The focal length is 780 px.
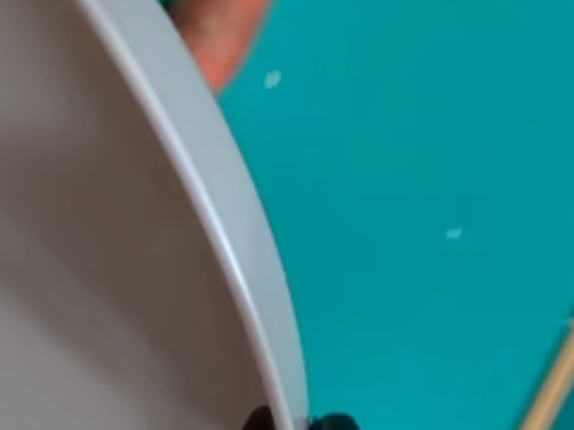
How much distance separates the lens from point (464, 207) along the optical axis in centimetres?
32.9

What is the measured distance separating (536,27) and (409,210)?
93 mm

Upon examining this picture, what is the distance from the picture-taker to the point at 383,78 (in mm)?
288

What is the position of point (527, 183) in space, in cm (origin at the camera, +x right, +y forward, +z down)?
(10.6, 34.2, -1.4)

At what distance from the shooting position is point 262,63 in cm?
26.2

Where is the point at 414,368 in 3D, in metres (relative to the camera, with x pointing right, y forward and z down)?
(0.056, 0.344, 0.067)

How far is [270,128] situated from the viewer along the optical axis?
0.27m

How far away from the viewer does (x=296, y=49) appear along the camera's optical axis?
0.875 ft

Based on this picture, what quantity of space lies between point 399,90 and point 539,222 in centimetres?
10.6

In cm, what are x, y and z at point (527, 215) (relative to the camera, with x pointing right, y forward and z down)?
(10.8, 34.8, 0.0)

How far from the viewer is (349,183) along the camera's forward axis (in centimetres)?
29.5

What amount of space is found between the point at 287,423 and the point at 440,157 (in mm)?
246

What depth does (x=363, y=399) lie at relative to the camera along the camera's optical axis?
1.100ft

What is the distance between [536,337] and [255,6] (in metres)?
0.23

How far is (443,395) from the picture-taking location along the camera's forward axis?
358mm

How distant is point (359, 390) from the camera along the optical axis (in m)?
0.33
